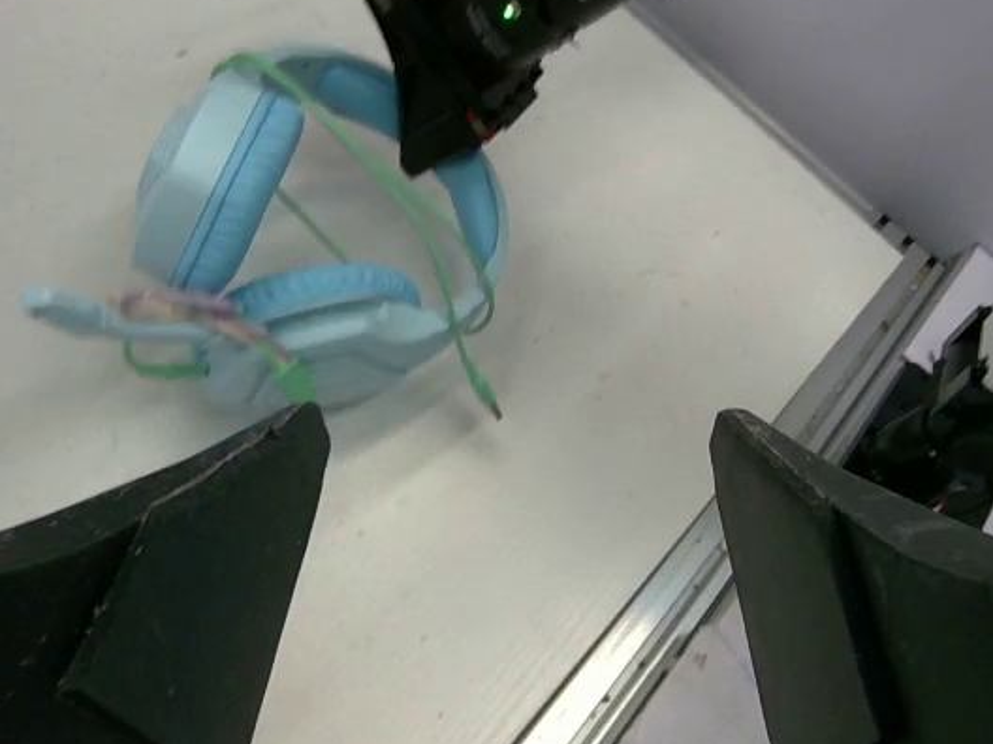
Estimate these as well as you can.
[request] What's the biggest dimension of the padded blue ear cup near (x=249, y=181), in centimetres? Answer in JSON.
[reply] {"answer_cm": 9.6}
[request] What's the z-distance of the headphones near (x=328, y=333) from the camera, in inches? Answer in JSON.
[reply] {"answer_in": 13.7}
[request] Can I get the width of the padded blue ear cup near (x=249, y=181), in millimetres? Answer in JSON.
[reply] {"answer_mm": 24}
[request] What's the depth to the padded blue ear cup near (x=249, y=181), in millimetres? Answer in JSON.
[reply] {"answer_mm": 312}
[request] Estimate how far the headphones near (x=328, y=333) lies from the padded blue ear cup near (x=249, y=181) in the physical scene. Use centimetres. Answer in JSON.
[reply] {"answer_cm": 7.7}
